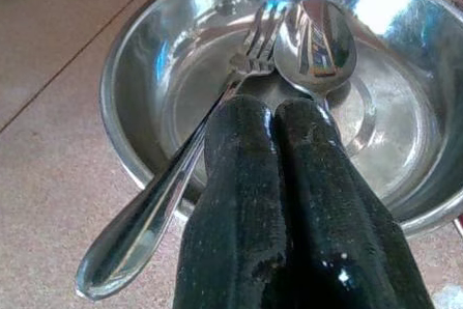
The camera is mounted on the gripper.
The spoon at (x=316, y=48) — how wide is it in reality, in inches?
1.6 inches.

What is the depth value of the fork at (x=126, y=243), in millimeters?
115 millimeters.

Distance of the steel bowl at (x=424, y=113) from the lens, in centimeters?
18.6 centimeters.

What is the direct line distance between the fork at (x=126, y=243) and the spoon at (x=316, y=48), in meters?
0.122 meters.

